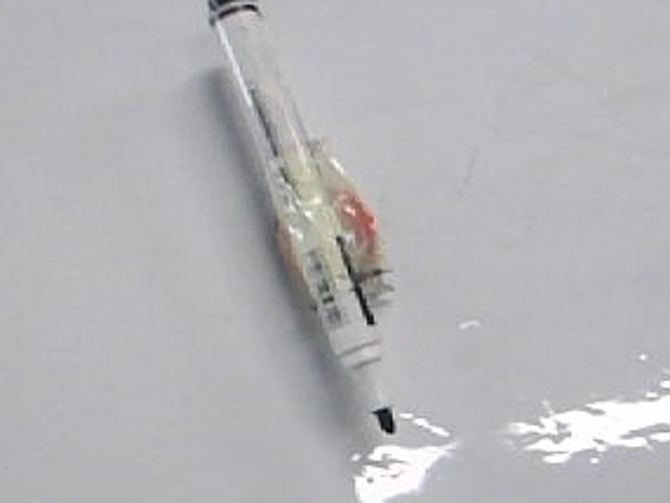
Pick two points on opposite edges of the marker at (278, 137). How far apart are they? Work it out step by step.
True span ~ 11.0 cm
Edges: (210, 0), (380, 341)
Span in pixels = sqrt((380 - 210)**2 + (341 - 0)**2) = 381 px
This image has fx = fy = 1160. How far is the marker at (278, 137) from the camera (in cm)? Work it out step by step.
Depth = focal length * true span / span in pixels = 1160 * 11.0 / 381 = 33.5 cm
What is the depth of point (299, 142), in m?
0.332
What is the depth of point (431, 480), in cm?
34.9
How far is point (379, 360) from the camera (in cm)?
33.4
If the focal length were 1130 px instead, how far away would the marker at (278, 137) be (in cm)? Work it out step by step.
Depth = focal length * true span / span in pixels = 1130 * 11.0 / 381 = 32.6 cm
